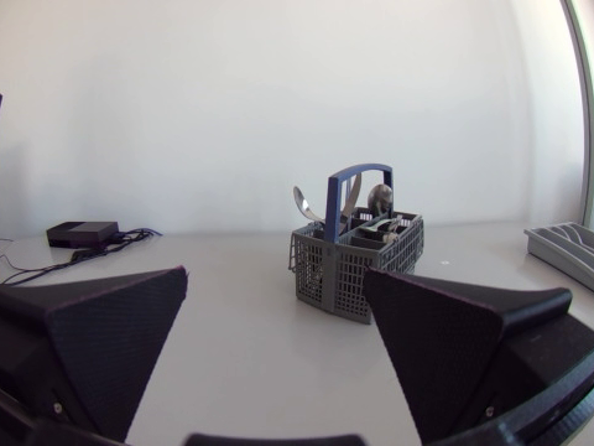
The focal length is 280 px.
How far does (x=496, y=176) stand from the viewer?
80.9 centimetres

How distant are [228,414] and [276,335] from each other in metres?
0.150

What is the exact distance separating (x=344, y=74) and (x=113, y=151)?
0.746 metres

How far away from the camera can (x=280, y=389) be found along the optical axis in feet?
0.890

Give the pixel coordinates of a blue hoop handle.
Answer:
(333, 208)

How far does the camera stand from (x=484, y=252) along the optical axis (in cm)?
59.5

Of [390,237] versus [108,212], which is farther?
[108,212]

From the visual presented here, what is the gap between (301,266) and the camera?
43.7 cm

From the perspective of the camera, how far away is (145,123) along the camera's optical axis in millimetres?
711

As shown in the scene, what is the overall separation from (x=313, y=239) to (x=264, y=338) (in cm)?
15.7

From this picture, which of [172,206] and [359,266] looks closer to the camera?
[359,266]

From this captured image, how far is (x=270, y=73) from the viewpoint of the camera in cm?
69.7

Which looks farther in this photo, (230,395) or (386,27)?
(386,27)

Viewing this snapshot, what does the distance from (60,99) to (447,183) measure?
136.8 centimetres

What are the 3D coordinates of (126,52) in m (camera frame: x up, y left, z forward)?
(0.530, 0.528, 0.641)

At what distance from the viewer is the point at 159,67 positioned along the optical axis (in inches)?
26.25

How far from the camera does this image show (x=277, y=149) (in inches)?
29.81

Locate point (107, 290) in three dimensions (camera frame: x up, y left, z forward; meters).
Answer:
(-0.018, 0.048, 0.058)
